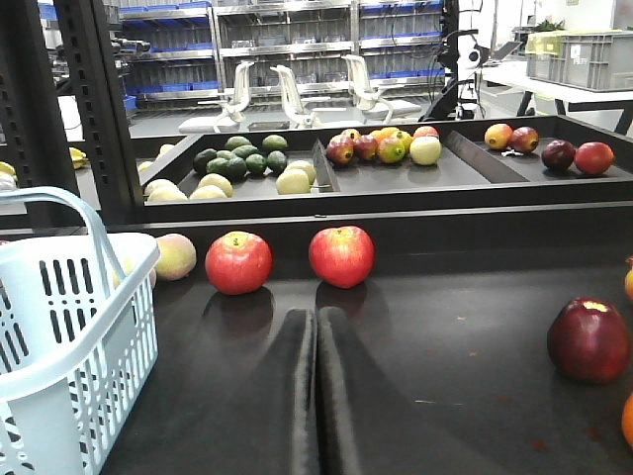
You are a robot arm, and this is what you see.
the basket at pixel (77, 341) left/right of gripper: left
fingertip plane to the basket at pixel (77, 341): 21.2 cm
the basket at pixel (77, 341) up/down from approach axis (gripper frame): down by 14.3 cm
